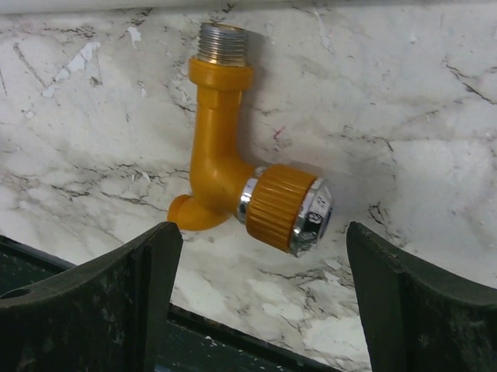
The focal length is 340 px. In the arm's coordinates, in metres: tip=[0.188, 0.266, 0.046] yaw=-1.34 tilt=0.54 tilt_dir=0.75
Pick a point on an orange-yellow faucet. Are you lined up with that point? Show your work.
Orange-yellow faucet: at (276, 197)
Going straight down, the gripper lands at: (262, 230)
Gap right in the image ~ 0.006 m
Gap up in the image ~ 0.016 m
Image right, in the arm's axes = (cos(yaw), sin(yaw)) = (cos(-1.34), sin(-1.34)) = (0.229, -0.973)
Image up, in the arm's axes = (-sin(yaw), cos(yaw)) = (0.973, 0.229)
Move = gap right * image right + gap up * image up = 0.006 * (0.229, -0.973) + 0.016 * (0.973, 0.229) = (0.017, -0.002) m
New position = tip + move = (0.188, 0.266) + (0.017, -0.002) = (0.205, 0.264) m
Distance to move = sqrt(0.017**2 + (-0.002)**2) = 0.017 m
Lined up (within 0.02 m)? 0.017 < 0.02, so yes
